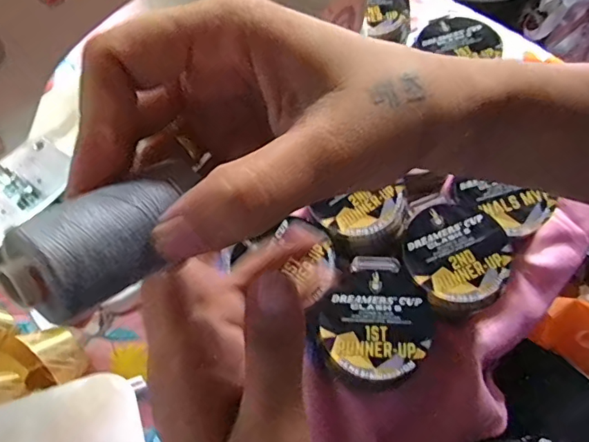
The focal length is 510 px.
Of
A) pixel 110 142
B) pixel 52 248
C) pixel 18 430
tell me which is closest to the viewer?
pixel 52 248

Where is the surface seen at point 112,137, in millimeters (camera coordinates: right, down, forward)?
(-51, -24, 144)

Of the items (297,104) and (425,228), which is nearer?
(297,104)

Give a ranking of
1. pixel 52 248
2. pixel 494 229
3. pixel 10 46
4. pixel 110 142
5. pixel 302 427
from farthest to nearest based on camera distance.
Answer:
1. pixel 494 229
2. pixel 10 46
3. pixel 302 427
4. pixel 110 142
5. pixel 52 248

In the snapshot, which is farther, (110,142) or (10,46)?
(10,46)

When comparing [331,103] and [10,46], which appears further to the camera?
[10,46]

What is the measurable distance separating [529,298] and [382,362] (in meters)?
0.14

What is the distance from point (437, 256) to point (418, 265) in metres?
0.02

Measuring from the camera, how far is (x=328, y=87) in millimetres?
151

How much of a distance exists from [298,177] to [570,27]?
40.61 inches

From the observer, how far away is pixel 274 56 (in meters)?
0.15

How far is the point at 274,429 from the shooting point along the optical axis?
0.16 m

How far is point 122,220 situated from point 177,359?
0.06 m

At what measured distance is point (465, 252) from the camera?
0.36m

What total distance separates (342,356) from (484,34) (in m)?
0.33

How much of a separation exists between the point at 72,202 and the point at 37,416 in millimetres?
232

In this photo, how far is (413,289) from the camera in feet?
1.15

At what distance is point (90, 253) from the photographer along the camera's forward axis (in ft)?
0.42

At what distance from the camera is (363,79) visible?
15.4 cm

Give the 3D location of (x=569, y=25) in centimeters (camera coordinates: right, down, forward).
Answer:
(51.6, -36.8, 95.5)

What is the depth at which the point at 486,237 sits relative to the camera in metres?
0.36

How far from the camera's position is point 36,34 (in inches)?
9.36

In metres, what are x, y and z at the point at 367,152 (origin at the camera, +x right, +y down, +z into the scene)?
(0.021, -0.020, 0.146)
